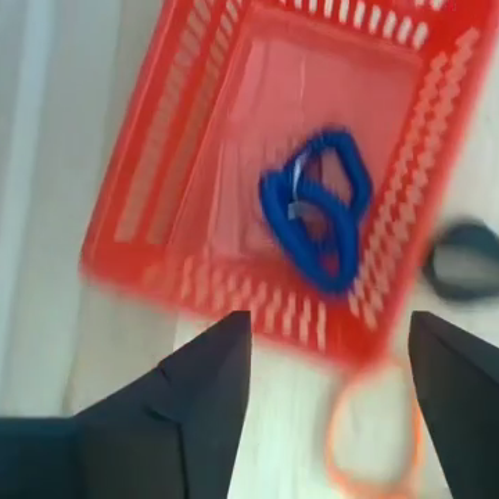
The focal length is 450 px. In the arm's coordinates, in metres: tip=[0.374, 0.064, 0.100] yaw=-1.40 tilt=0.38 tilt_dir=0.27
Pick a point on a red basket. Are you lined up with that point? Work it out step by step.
Red basket: pixel (266, 69)
Where the gripper would land: (320, 304)
Offset right in the picture ≈ -0.024 m
Offset up in the picture ≈ 0.109 m
Picture right, in the arm's axes = (cos(yaw), sin(yaw)) = (cos(-1.40), sin(-1.40)) = (0.170, -0.985)
Picture up, in the arm's axes = (-sin(yaw), cos(yaw)) = (0.985, 0.170)
Move = offset right × picture right + offset up × picture up = -0.024 × (0.170, -0.985) + 0.109 × (0.985, 0.170) = (0.103, 0.042) m
Target = tip + move = (0.374, 0.064) + (0.103, 0.042) = (0.477, 0.106) m
Length of the move = √(0.103² + 0.042²) = 0.111 m
Lined up (within 0.02 m)? 0.111 ≥ 0.02, so no
